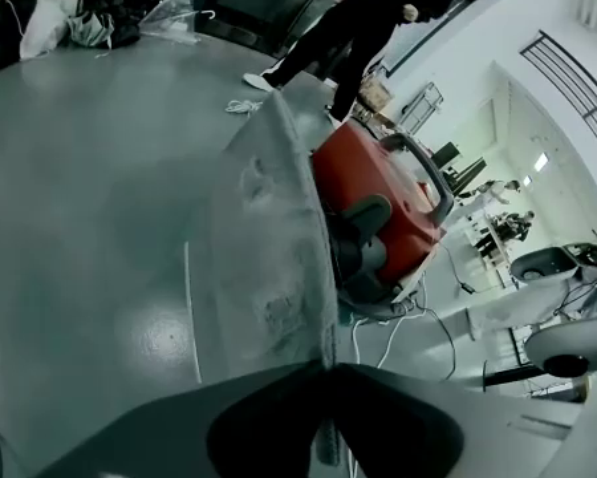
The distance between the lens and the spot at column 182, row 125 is 27.8in.
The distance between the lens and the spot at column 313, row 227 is 5.0in.
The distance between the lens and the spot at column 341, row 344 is 21.4in.
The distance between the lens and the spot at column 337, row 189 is 8.1in.
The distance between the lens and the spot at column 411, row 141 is 9.4in.
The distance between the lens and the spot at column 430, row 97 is 100.3in.
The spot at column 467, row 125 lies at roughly 130.6in from the camera.
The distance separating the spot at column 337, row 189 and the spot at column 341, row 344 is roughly 20.0in.
